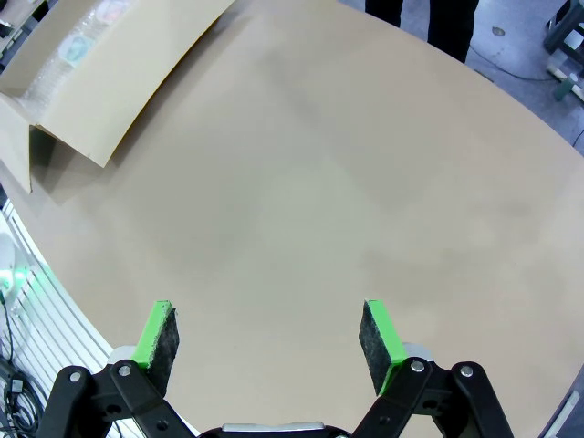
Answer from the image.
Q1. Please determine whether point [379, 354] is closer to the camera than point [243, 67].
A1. yes

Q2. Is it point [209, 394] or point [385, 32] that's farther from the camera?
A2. point [385, 32]

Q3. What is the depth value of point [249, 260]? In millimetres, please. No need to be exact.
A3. 368

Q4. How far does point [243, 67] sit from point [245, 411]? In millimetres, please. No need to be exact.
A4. 437

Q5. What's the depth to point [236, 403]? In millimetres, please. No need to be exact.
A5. 341

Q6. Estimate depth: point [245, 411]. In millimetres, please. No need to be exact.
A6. 338

